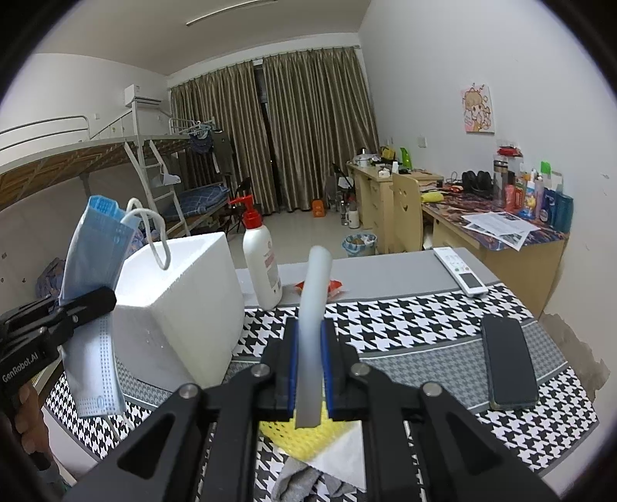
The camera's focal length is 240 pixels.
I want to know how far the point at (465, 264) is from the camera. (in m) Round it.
0.42 m.
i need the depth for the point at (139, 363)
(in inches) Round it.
9 in.
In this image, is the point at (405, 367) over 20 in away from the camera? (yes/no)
No.
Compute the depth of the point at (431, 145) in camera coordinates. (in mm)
1670 mm.
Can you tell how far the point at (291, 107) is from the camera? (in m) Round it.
3.11 m.
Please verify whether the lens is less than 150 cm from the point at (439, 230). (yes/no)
Yes.
